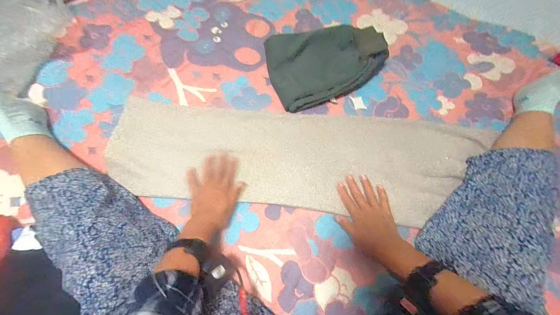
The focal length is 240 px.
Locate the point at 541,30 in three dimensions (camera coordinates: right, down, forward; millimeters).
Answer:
(733, -357, 682)

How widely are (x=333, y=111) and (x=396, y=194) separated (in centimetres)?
24.6

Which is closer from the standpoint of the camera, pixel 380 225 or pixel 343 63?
pixel 380 225

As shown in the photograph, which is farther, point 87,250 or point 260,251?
point 260,251

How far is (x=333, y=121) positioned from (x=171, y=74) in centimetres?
43.5

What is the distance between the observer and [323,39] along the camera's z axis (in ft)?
1.985

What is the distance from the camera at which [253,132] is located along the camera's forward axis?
586mm

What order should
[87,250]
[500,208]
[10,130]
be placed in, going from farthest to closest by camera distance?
[10,130]
[500,208]
[87,250]

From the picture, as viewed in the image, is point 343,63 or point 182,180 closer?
point 182,180

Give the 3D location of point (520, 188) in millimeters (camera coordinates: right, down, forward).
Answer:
(459, 59, 464)

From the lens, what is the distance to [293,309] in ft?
1.507

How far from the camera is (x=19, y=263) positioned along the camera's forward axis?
0.405 meters

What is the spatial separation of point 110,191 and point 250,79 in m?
0.407

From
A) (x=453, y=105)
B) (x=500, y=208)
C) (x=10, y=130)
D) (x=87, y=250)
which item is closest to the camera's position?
(x=87, y=250)

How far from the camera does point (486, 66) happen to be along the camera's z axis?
673 millimetres

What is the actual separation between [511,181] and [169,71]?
812 mm

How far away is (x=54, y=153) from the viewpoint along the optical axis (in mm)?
495

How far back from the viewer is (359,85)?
63.0 centimetres

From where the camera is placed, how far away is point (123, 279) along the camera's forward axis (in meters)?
0.366

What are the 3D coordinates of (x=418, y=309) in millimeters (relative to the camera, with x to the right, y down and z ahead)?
(220, 242, 386)

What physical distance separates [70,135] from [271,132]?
1.505ft

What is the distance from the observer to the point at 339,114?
61.4 cm

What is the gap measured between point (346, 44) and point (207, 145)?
0.423 meters
